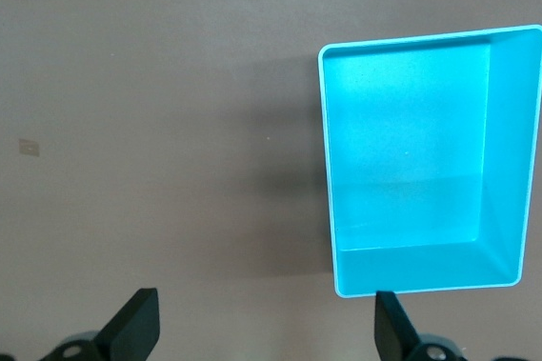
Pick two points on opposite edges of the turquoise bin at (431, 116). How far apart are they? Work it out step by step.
Real size ≈ 25.7 cm
Opposite edges: (327, 169), (534, 154)
Size in the image = √((534 - 327)² + (169 - 154)²) = 208 px
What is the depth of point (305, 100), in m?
0.509
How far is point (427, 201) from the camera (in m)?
0.547
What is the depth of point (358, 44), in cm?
39.6
